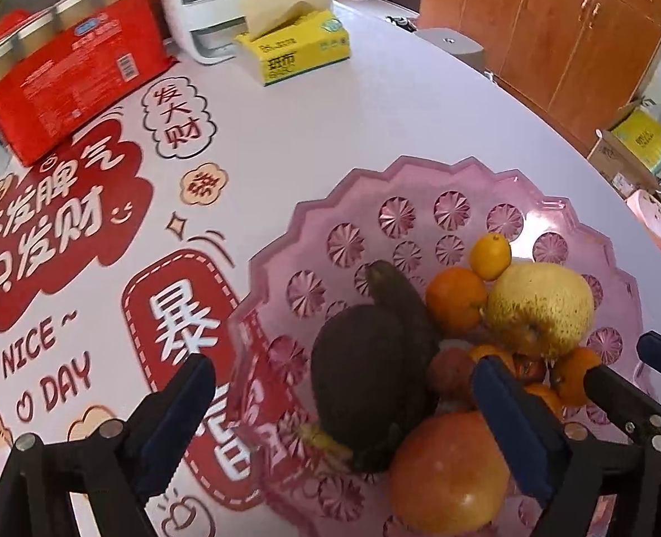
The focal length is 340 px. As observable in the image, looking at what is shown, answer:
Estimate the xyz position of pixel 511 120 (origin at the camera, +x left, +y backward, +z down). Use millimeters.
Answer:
(-227, -360, -186)

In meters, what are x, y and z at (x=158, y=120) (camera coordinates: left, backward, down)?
(0.220, -0.370, -0.188)

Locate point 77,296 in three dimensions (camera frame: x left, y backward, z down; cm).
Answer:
(23.7, -25.7, 2.7)

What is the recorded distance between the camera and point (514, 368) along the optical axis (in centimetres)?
19.0

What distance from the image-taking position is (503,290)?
190mm

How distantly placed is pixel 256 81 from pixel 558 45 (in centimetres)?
157.4

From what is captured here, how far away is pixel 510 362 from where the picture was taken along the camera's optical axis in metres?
0.188

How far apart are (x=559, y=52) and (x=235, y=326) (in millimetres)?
1805

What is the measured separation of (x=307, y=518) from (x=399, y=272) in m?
0.157

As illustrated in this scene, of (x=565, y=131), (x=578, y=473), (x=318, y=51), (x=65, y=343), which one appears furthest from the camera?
(x=565, y=131)

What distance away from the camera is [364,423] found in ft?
0.505

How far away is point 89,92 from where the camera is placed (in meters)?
0.353

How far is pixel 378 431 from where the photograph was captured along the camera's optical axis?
159 millimetres

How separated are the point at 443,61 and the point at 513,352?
1.417 feet

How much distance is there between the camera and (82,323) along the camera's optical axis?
245 millimetres

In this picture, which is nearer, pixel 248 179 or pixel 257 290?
pixel 257 290

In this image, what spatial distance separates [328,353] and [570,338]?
0.460ft

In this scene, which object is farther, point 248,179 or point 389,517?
point 248,179

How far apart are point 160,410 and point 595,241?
274 mm

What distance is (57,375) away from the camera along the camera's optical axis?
0.220 m

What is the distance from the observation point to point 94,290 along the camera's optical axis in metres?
0.260

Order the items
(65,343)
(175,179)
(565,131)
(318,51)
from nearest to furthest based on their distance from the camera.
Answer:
(65,343) < (175,179) < (318,51) < (565,131)

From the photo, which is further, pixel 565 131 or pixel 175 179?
pixel 565 131
